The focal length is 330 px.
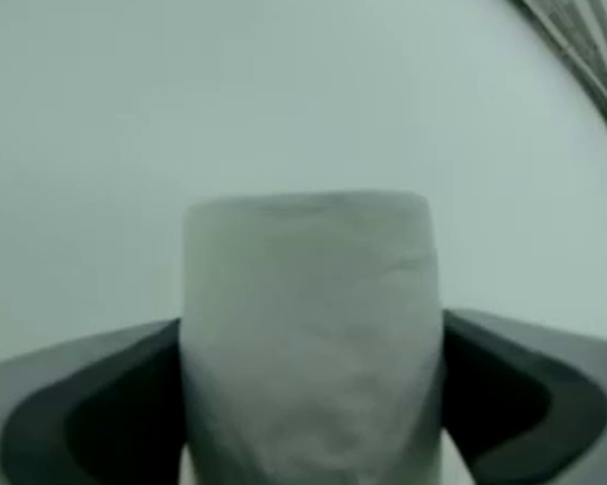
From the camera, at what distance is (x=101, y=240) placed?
14.0 cm

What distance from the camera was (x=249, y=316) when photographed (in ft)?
0.297

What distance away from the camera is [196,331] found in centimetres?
10.0

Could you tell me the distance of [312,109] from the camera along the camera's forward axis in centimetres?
24.5

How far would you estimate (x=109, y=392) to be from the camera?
0.235ft

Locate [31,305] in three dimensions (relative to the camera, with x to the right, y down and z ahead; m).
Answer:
(-0.113, 0.033, 0.118)

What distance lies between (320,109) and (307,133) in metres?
0.032

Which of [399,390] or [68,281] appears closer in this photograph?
[399,390]

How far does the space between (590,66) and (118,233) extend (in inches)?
117.64

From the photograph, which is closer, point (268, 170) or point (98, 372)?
point (98, 372)

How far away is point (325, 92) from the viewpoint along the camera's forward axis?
0.259m

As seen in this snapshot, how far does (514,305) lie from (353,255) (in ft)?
1.208

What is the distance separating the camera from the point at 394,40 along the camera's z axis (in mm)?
354

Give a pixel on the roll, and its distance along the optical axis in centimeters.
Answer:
[310, 399], 9.2 centimeters

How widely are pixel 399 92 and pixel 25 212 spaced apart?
347mm

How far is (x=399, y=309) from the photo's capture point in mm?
95

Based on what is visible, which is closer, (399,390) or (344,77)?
(399,390)

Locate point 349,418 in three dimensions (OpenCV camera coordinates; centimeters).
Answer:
(1.3, 5.1, 9.3)
